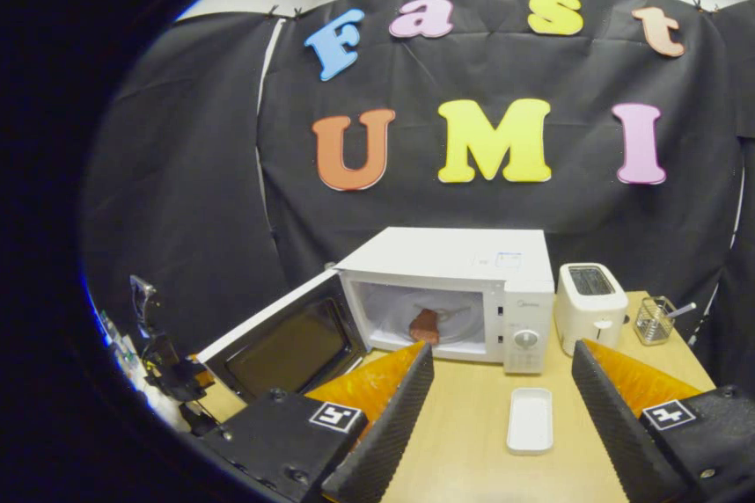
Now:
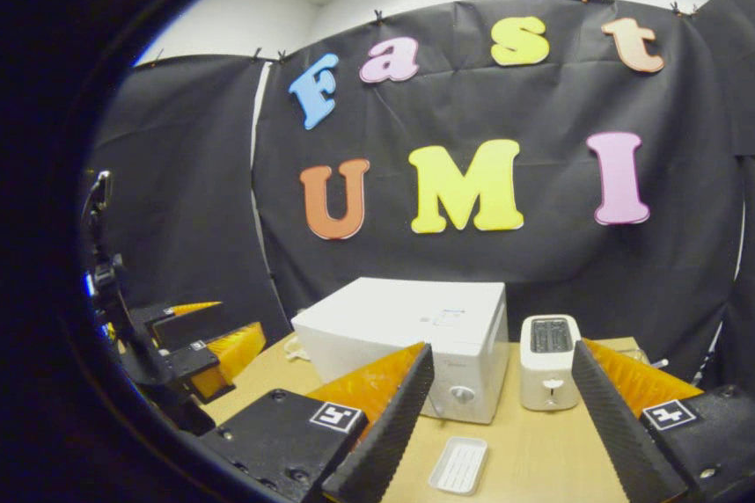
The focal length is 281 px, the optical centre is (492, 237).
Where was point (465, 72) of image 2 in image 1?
[501, 35]
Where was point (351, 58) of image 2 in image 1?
[378, 14]
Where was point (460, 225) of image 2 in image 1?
[489, 175]
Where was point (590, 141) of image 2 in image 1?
[616, 109]
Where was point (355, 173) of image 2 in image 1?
[378, 123]
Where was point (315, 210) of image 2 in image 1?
[329, 161]
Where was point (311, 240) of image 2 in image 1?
[322, 192]
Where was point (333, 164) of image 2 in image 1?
[353, 113]
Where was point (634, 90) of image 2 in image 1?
[656, 69]
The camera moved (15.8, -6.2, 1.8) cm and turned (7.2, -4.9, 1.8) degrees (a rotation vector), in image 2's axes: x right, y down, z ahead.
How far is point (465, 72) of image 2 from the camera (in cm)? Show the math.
In image 1: (501, 35)
Lens distortion: too large to triangulate
Depth by eye ~ 77.7 cm
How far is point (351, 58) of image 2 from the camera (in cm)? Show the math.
In image 1: (378, 14)
Lens distortion: too large to triangulate
Depth by eye ~ 78.2 cm
